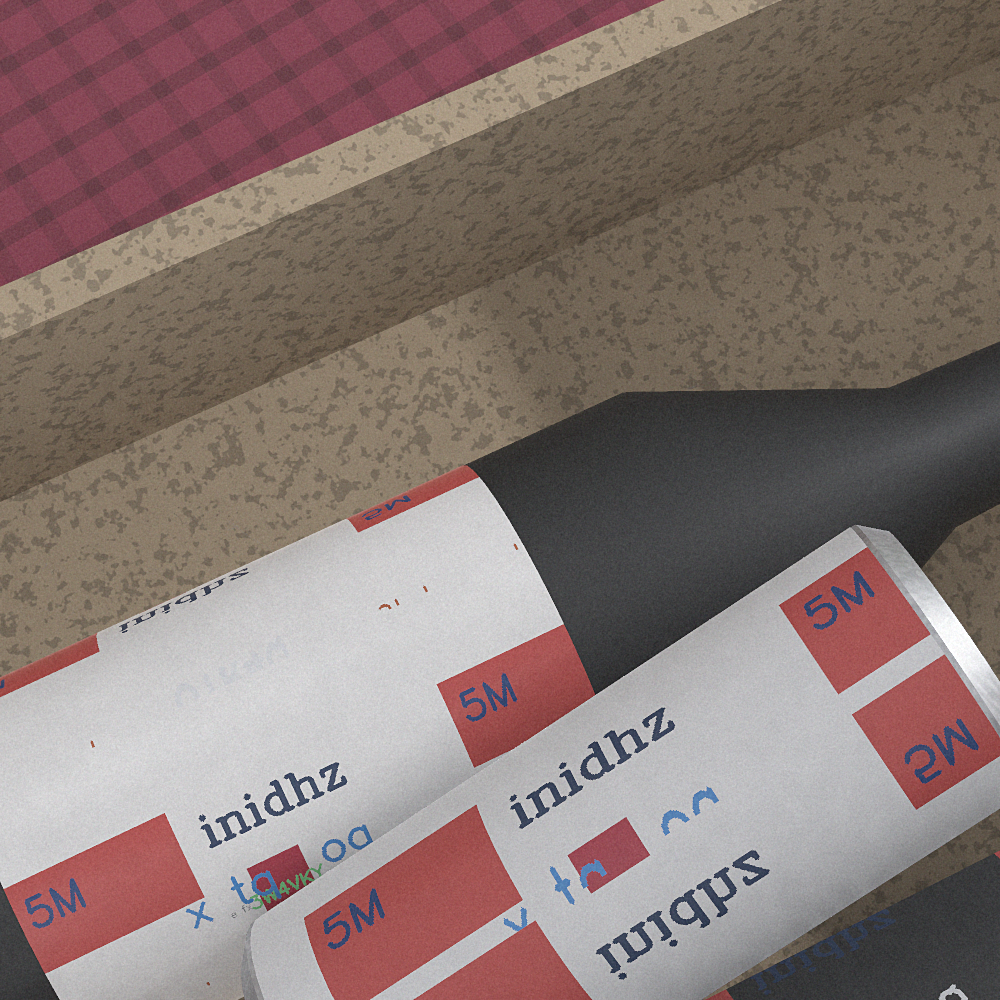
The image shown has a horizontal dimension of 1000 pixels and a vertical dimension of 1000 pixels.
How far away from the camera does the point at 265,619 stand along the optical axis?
1.254ft

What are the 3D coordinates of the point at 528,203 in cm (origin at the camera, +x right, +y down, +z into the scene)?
(0.6, -6.5, 45.5)

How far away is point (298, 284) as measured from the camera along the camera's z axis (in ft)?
1.439

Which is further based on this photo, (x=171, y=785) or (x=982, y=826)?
(x=982, y=826)

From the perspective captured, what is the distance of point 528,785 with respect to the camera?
1.123 ft

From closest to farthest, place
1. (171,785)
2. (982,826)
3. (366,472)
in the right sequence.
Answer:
(171,785), (982,826), (366,472)

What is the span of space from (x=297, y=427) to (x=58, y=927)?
0.145m

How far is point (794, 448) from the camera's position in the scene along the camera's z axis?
15.66 inches

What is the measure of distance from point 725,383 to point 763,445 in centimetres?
8.0

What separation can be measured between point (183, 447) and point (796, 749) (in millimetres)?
193

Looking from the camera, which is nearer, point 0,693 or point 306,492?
point 0,693

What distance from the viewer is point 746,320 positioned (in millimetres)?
479

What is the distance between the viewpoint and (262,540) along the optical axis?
0.463 m

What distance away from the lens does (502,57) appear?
1.663 ft

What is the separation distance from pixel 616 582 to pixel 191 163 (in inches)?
7.09

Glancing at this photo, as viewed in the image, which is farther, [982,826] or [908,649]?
[982,826]

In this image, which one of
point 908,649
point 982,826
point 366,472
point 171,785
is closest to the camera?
point 908,649

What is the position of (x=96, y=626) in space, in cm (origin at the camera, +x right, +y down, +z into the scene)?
(-8.9, 2.8, 45.7)

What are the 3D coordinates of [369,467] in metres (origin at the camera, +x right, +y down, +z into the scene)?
(-0.030, -0.007, 0.469)

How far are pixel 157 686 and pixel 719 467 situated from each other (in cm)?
11.2

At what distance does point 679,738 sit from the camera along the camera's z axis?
33.4cm

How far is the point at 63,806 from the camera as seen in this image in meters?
0.367

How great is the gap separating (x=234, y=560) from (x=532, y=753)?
134mm
